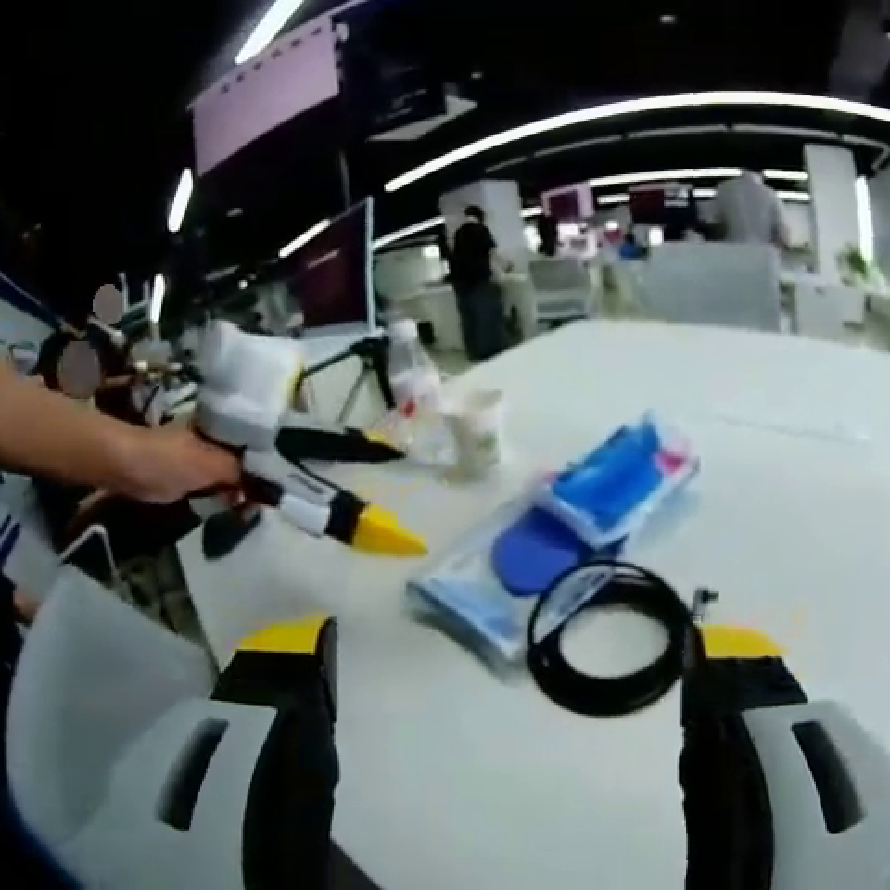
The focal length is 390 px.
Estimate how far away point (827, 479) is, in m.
0.309
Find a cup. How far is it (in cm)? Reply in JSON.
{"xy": [475, 416], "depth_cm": 40.4}
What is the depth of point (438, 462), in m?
0.493
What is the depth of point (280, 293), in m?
4.781
